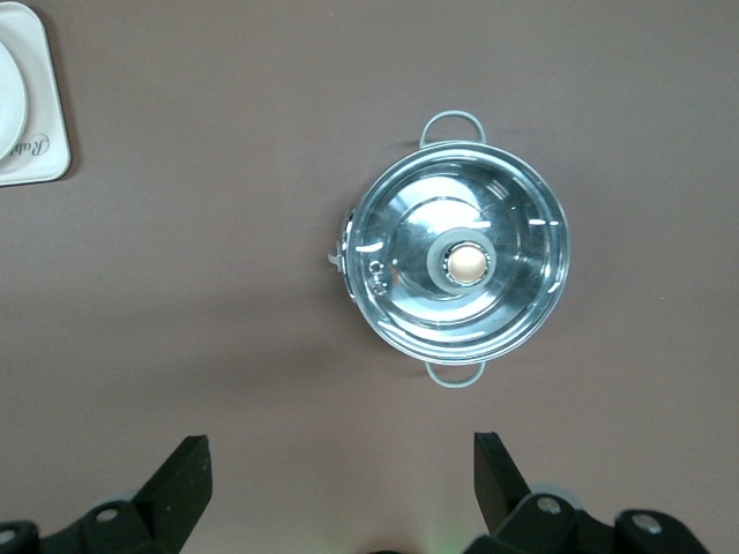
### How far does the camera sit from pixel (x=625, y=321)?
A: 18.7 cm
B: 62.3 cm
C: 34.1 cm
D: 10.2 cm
B

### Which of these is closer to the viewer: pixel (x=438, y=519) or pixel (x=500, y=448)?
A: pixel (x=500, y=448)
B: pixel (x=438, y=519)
A

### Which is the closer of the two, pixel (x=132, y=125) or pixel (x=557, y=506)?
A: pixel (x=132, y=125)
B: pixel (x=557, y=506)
B

